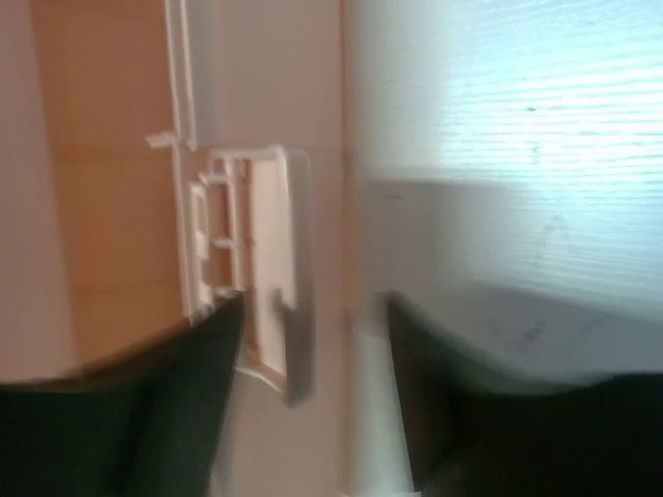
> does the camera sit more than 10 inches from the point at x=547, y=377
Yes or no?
No.
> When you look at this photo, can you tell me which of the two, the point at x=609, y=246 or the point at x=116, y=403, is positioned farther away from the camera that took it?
The point at x=609, y=246.
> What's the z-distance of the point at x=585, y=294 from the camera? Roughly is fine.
6 inches.
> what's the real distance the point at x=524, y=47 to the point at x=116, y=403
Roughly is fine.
7 inches.
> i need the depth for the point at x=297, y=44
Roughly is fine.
8 inches.
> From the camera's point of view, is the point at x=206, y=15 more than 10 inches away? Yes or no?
No.
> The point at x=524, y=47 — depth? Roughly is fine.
7 inches.
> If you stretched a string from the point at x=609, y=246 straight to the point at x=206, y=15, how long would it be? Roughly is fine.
7 inches.
